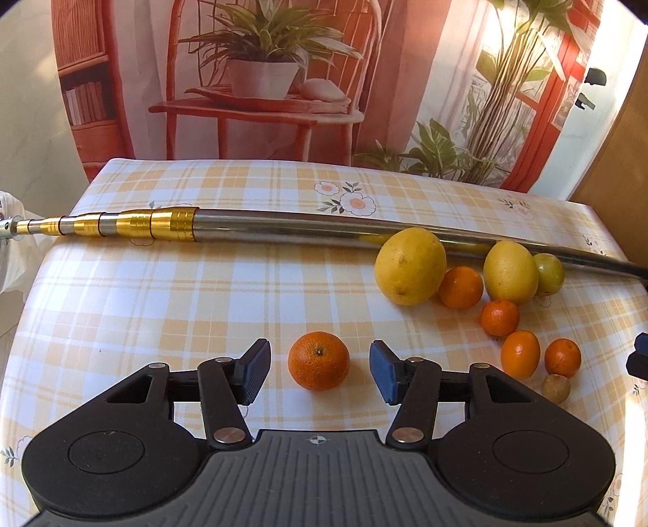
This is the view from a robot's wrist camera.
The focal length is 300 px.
**To tow the greenish lemon further from the centre of the photo, which side of it should the rope be tied to, right or left?**
Right

**Which half, bottom or top, does the greenish lemon occupy after the frame is given a three-quarter turn clockwise?**
Top

**In pixel coordinates, is x of the small brown fruit at (x=556, y=388) minus x of the lone mandarin at (x=319, y=360) positive or negative?**
Positive

**Which side of the lone mandarin at (x=319, y=360), left or right in the image, would need padding to protect it from a sideways knock against the small brown fruit at (x=556, y=388)?**
Right

